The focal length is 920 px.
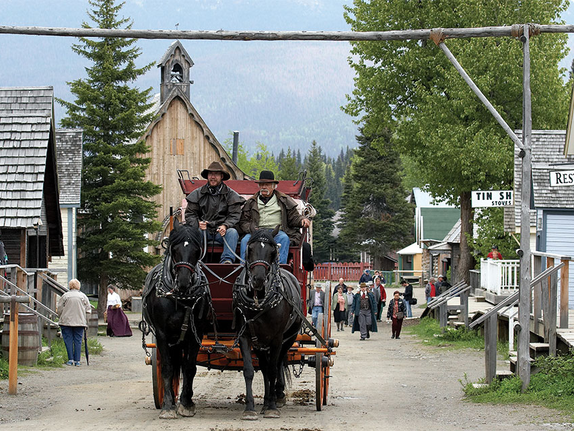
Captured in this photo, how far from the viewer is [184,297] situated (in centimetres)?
1124

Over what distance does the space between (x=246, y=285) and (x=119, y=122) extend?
25.5 metres

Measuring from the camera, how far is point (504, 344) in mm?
23332

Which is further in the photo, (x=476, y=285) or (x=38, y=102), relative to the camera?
(x=476, y=285)

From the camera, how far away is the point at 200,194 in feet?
41.4

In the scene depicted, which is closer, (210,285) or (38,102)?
(210,285)

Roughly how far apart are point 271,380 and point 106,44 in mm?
26550

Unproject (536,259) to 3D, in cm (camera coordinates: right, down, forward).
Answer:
(427, 75, 1572)

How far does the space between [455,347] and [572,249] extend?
19.6ft

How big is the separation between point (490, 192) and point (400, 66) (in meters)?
18.2

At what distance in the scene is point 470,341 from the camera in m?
27.0

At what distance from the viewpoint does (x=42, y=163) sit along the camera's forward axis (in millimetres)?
23118

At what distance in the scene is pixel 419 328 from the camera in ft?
111

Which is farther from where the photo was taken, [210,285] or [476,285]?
[476,285]

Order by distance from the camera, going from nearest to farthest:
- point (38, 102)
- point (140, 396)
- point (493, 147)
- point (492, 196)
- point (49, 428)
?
1. point (49, 428)
2. point (140, 396)
3. point (492, 196)
4. point (38, 102)
5. point (493, 147)

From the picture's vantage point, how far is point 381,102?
39.7 meters

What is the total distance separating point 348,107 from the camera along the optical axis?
40737mm

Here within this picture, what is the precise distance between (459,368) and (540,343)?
20.0 feet

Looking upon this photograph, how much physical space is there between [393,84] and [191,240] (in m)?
28.9

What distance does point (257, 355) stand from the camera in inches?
474

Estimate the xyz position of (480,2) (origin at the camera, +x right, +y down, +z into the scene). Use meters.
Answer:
(7.57, -8.32, 35.86)

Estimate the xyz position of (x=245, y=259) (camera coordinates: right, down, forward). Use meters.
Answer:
(-0.52, 0.55, 11.51)

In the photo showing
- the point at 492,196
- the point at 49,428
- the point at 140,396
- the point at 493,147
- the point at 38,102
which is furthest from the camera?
the point at 493,147
